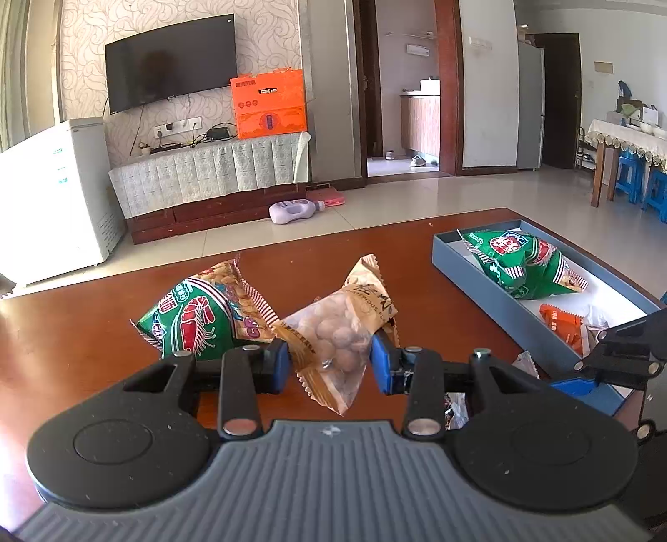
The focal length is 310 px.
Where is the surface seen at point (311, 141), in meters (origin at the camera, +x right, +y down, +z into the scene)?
(-0.152, -0.852, 2.057)

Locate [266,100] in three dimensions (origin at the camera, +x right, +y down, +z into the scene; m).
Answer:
(-0.364, -0.896, 1.508)

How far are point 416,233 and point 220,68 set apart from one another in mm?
1860

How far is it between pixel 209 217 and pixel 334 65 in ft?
4.383

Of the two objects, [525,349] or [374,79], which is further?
[374,79]

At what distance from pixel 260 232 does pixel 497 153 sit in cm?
240.9

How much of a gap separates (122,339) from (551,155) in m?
4.744

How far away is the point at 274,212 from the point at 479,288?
155.4 centimetres

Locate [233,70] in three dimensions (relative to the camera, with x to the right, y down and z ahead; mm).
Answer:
(-641, -1244, 1645)

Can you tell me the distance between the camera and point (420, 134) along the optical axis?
122.92 inches

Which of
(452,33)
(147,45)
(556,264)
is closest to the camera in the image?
(556,264)

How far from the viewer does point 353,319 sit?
0.467ft

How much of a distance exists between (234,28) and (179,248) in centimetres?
150.0

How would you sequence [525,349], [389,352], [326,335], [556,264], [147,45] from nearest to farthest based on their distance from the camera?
[389,352] → [326,335] → [525,349] → [556,264] → [147,45]

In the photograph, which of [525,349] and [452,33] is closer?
[525,349]

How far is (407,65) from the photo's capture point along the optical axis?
3.080 m

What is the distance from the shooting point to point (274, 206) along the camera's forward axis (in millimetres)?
1759

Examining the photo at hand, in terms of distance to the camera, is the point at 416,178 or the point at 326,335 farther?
the point at 416,178

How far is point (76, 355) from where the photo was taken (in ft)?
0.822

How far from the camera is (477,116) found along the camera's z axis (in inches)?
93.14

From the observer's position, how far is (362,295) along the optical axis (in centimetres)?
15.2

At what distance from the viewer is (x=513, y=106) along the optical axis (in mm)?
2423

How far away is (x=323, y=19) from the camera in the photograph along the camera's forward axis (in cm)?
164.7
